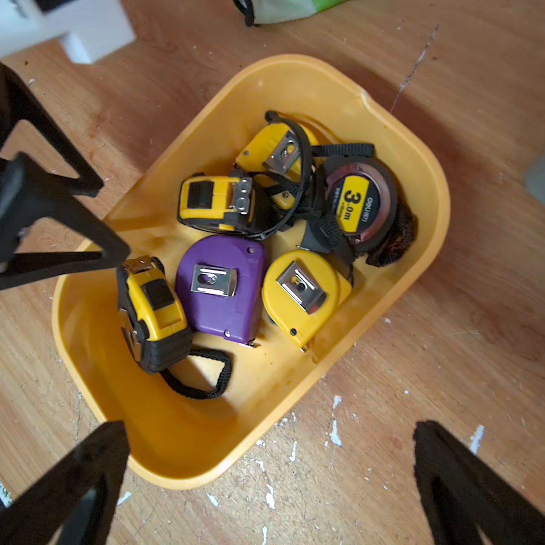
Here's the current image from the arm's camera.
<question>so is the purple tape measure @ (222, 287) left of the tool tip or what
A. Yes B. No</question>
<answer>A.</answer>
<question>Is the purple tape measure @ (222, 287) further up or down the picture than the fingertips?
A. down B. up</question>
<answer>B.</answer>
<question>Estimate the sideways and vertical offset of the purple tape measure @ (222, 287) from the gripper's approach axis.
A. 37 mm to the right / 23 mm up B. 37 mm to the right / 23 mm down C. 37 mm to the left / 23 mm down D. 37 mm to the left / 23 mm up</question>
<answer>C.</answer>
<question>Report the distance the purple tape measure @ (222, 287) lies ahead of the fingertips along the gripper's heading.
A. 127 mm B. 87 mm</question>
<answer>A.</answer>
